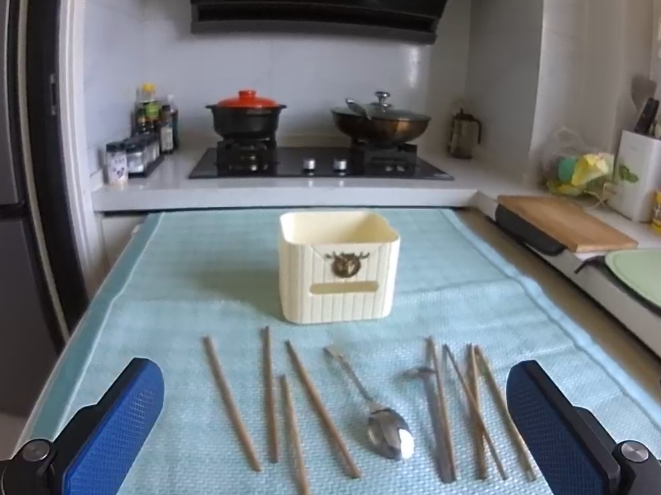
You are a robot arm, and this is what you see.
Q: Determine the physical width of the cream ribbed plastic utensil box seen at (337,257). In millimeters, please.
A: Probably around 160 millimeters.
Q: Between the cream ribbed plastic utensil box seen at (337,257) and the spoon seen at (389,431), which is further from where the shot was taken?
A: The cream ribbed plastic utensil box, it's more distant.
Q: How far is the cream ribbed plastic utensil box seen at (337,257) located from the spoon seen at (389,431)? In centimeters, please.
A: Around 23.8 centimeters, point to point.
